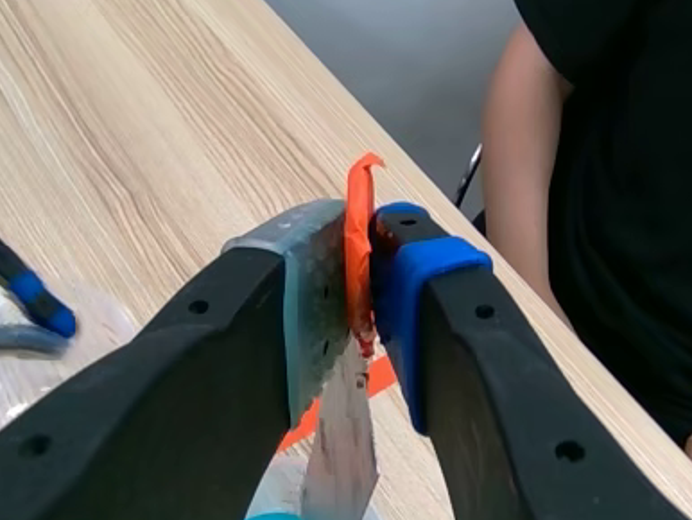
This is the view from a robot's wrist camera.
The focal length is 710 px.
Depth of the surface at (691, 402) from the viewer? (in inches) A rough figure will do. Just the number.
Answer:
25
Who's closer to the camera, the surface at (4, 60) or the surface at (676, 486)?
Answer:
surface at (676, 486)
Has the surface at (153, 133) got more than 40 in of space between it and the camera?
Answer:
nope
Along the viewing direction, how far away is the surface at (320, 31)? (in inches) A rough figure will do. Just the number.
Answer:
36
